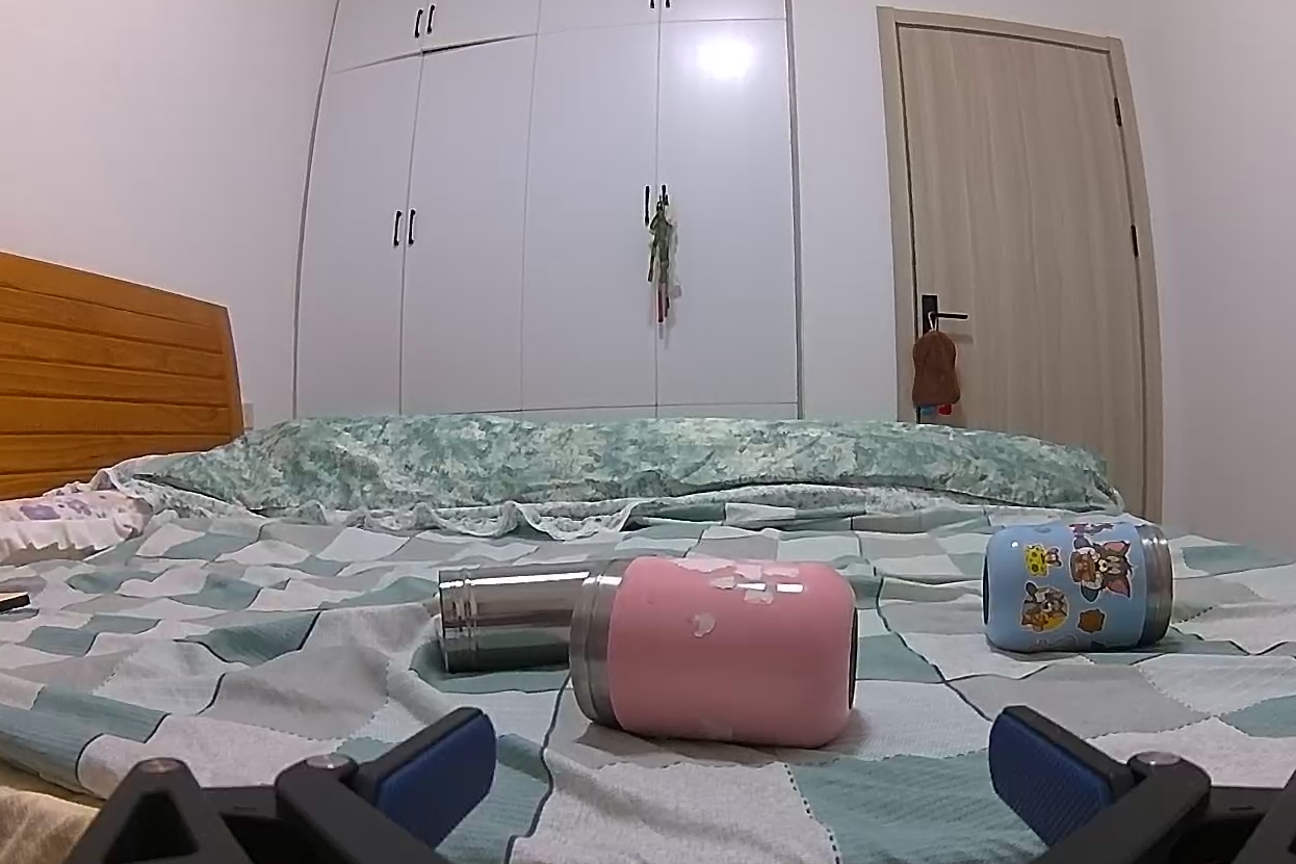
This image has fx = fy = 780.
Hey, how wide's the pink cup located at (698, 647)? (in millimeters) roughly 77 mm
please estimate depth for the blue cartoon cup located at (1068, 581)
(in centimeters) It's about 44.0 cm away.
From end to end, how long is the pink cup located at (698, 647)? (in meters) It's about 0.120 m long.
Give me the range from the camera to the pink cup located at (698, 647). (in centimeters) Roughly 31.2 cm.
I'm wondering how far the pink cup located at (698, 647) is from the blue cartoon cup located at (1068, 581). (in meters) Just about 0.250 m.
